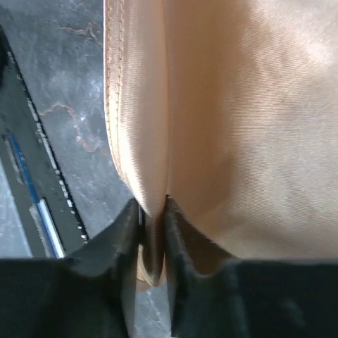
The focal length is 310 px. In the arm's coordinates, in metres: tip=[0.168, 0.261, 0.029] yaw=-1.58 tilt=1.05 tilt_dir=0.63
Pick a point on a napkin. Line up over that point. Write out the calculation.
Napkin: at (294, 127)
Going straight down, the gripper lands at: (184, 197)
Gap right in the image: about 0.058 m
Gap up in the image: about 0.037 m
Image right, in the arm's axes = (cos(yaw), sin(yaw)) = (cos(-1.58), sin(-1.58)) = (-0.009, -1.000)
Image up, in the arm's axes = (-sin(yaw), cos(yaw)) = (1.000, -0.009)
Move = gap right * image right + gap up * image up = 0.058 * (-0.009, -1.000) + 0.037 * (1.000, -0.009) = (0.036, -0.058) m
Goal = tip + move = (0.168, 0.261) + (0.036, -0.058) = (0.204, 0.203) m
Distance to move = sqrt(0.036^2 + (-0.058)^2) = 0.068 m
Already lined up (within 0.02 m)? 0.068 >= 0.02, so no
